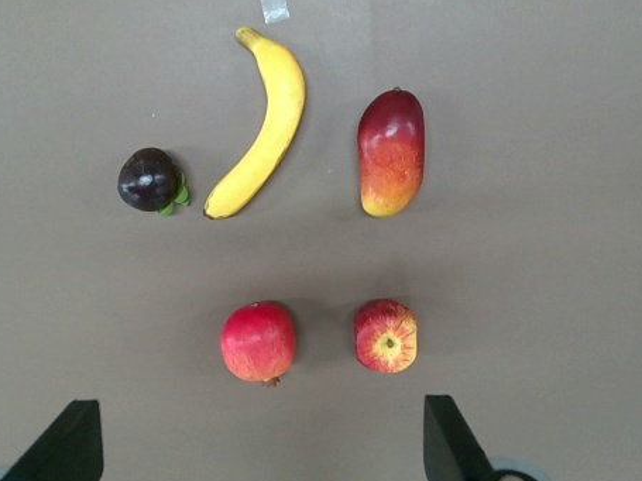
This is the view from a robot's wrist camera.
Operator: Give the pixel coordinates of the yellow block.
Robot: I can't spot any yellow block.
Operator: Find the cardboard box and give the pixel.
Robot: No cardboard box in view, so I can't say.
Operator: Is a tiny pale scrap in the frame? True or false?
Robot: True
